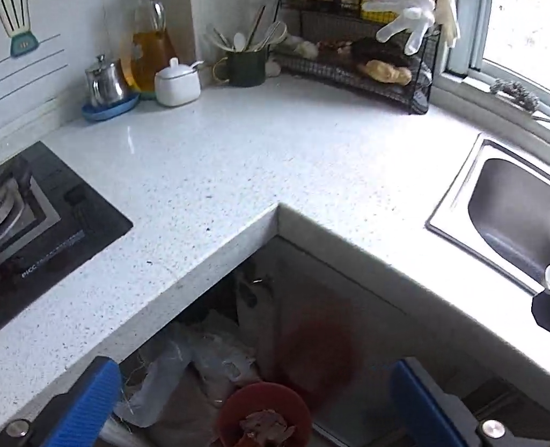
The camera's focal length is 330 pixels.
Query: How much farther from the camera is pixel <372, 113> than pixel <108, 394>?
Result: 52.1 centimetres
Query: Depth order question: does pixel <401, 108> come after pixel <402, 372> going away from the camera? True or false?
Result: true
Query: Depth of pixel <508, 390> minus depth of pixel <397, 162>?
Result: -17.6 centimetres
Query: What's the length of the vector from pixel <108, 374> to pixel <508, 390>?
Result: 43.2 centimetres
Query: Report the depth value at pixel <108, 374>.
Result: 9.0 centimetres
